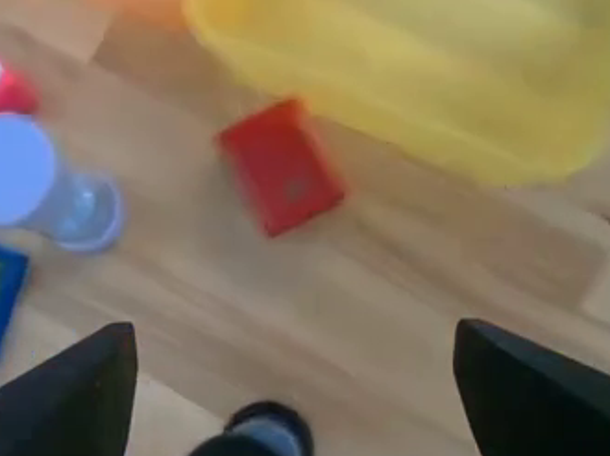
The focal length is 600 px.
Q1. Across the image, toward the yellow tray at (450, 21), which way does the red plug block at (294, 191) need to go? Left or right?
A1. right

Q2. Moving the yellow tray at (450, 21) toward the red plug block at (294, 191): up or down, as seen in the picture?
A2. down

